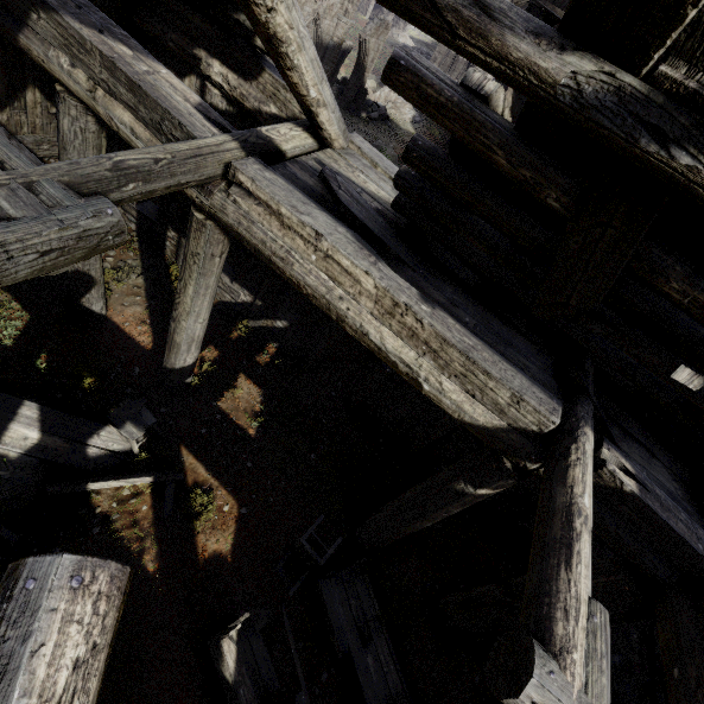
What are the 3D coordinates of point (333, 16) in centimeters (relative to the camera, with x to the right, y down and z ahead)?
(-79, -1431, 1572)

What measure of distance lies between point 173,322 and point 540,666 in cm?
621

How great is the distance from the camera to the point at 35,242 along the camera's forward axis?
2.49m

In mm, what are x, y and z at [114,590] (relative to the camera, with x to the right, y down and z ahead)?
(-933, 937, 1535)

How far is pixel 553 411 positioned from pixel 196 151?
14.8 feet

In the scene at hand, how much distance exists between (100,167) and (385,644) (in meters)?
7.59

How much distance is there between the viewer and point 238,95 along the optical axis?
6172mm

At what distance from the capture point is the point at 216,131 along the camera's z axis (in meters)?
4.20

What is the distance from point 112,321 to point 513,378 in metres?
8.30

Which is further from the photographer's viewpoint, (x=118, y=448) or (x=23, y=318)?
(x=23, y=318)

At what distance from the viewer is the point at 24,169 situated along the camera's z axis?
8.97ft

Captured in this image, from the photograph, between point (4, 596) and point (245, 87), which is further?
point (245, 87)

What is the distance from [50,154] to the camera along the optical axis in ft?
23.8

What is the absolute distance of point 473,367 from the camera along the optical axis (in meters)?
3.85

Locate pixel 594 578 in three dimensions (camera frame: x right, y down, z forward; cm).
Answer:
(298, 278, 474)

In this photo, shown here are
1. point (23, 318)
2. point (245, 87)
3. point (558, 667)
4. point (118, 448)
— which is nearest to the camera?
point (558, 667)

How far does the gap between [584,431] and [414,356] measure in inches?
73.6

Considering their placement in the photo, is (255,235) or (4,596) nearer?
(4,596)

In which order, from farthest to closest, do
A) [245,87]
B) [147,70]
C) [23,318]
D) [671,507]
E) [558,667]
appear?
[23,318] > [245,87] > [147,70] > [671,507] > [558,667]

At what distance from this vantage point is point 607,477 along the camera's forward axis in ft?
12.7

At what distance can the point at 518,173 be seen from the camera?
2202 mm

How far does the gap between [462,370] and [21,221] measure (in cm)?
377

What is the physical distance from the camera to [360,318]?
13.7 feet
